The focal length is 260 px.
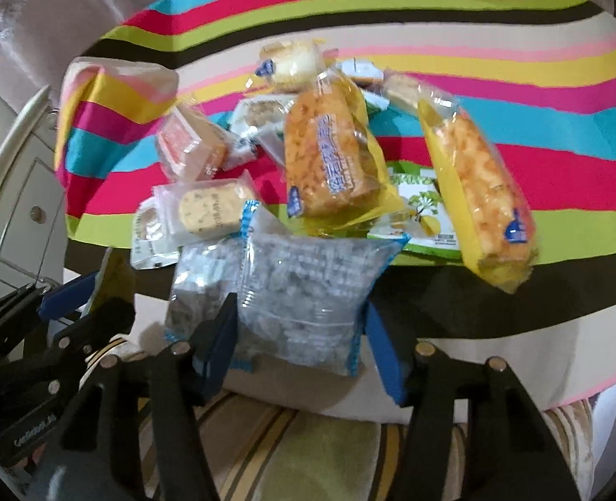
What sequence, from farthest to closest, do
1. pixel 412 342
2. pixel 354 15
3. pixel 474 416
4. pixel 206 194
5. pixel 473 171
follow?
1. pixel 354 15
2. pixel 206 194
3. pixel 473 171
4. pixel 412 342
5. pixel 474 416

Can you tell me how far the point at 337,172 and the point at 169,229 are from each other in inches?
4.89

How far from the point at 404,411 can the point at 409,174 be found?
139 millimetres

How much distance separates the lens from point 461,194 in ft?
0.39

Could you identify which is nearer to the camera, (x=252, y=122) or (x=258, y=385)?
(x=258, y=385)

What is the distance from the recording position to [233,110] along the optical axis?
0.26 metres

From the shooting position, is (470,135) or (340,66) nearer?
(470,135)

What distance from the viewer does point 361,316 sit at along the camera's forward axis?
103 mm

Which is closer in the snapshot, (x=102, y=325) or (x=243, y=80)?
(x=102, y=325)

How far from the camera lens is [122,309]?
0.11m

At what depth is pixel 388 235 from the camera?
0.14 meters

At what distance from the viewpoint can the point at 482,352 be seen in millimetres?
120

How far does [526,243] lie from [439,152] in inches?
2.95

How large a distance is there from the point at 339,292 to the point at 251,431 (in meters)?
0.11

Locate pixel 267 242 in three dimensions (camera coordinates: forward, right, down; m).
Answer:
(0.109, -0.017, -0.003)

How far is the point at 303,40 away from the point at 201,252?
0.809ft

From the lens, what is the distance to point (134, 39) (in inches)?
10.61

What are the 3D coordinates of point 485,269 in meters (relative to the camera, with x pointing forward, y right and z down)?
(0.105, 0.085, 0.011)

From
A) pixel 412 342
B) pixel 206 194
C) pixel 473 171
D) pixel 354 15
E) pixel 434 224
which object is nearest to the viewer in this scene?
pixel 412 342

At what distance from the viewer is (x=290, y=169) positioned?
15.0 centimetres

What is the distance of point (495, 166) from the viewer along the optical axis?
10.3cm

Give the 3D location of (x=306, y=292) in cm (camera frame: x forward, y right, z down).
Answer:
(10.1, 0.0, 1.7)

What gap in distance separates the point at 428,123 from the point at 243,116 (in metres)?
0.17
